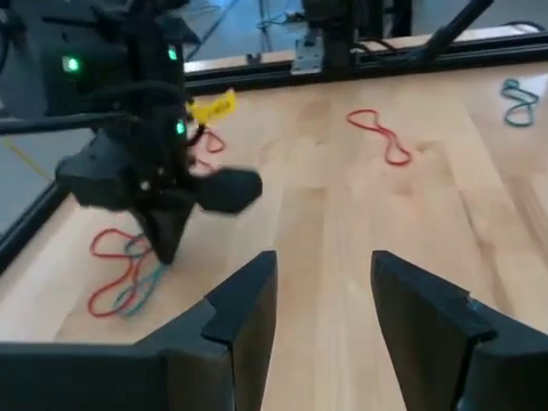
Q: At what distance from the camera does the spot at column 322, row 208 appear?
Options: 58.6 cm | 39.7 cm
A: 39.7 cm
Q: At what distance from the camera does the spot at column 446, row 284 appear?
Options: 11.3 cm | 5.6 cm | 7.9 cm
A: 7.9 cm
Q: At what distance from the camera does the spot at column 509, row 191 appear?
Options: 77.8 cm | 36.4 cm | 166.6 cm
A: 36.4 cm
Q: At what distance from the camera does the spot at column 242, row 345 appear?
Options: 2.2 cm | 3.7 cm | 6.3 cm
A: 6.3 cm
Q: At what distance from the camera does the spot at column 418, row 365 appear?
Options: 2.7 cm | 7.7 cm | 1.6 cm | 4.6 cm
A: 7.7 cm
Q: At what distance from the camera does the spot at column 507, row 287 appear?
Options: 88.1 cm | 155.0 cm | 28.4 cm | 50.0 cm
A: 28.4 cm
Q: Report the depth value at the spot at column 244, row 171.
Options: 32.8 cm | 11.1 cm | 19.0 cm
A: 32.8 cm
